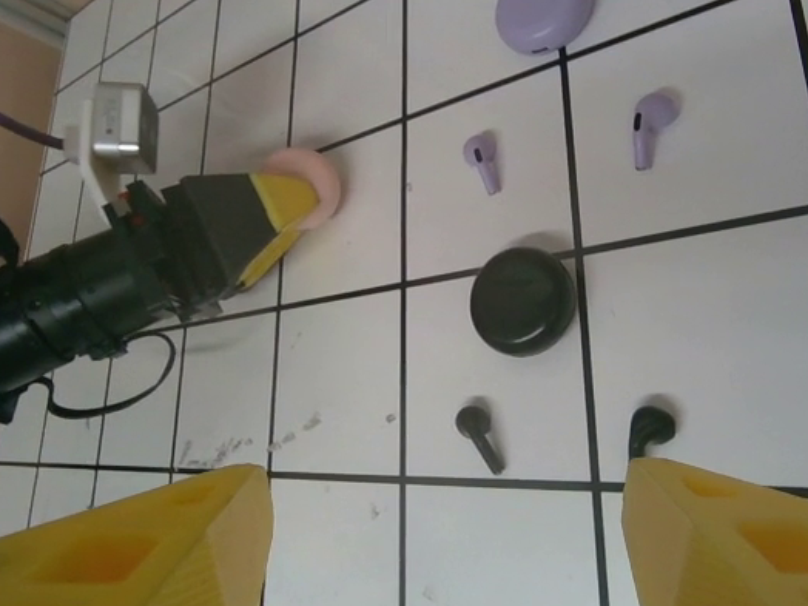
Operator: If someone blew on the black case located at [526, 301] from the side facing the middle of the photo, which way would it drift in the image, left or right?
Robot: right
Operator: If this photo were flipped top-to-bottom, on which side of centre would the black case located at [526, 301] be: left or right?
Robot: right
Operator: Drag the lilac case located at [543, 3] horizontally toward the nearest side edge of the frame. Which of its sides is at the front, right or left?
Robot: right
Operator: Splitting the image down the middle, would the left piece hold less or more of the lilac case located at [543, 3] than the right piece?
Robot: less
